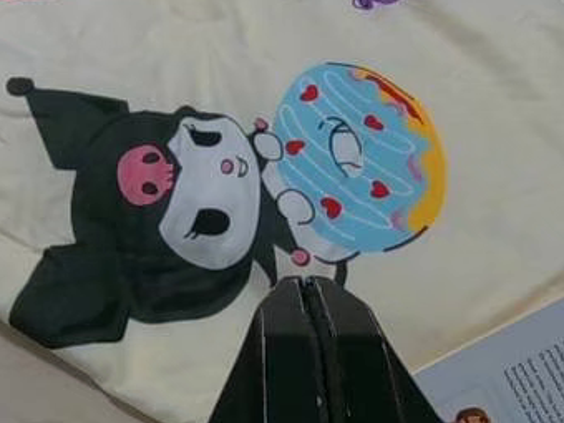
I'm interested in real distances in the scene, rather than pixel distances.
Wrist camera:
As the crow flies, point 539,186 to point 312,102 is 14.9 cm.
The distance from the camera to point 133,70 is 46.5 cm.
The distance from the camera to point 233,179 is 41.2 cm.
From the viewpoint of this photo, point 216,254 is 39.9 cm away.
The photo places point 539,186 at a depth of 41.9 cm.
